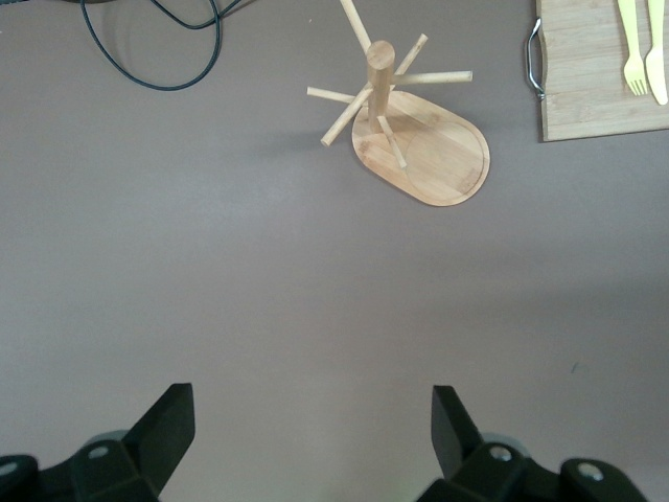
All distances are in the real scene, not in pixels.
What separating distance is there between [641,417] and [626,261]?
25.1 centimetres

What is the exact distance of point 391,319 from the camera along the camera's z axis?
65.7 cm

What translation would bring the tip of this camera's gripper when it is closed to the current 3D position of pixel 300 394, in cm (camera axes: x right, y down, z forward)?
(-5.3, 17.2, 51.7)

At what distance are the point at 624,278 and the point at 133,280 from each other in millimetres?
795

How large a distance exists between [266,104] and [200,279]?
0.306m

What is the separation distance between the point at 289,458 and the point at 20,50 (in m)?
0.817

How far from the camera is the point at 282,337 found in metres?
0.675

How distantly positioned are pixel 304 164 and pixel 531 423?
0.555 m

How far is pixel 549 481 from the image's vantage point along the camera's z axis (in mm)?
101

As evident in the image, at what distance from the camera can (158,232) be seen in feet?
2.218

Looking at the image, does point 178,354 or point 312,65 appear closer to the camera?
point 312,65

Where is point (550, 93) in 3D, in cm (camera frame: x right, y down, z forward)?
(31.2, -23.7, 58.9)

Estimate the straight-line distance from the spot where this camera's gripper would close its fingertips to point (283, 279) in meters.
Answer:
0.508

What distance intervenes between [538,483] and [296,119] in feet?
2.020

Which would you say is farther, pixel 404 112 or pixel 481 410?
pixel 481 410

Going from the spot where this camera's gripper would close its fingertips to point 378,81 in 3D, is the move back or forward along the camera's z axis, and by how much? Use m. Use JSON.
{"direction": "forward", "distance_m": 0.210}

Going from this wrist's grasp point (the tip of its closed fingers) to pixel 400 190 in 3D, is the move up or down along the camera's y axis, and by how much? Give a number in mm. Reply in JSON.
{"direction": "up", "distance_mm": 164}

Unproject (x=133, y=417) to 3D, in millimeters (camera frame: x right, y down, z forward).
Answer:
(-362, 287, 712)

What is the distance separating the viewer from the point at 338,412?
67.9 centimetres

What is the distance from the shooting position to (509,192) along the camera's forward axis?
0.623 metres

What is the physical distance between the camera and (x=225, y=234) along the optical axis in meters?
0.667

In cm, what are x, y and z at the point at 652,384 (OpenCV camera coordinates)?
(49.5, 20.2, 63.1)

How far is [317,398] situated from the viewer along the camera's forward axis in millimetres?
680

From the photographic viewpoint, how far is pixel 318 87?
24.90 inches
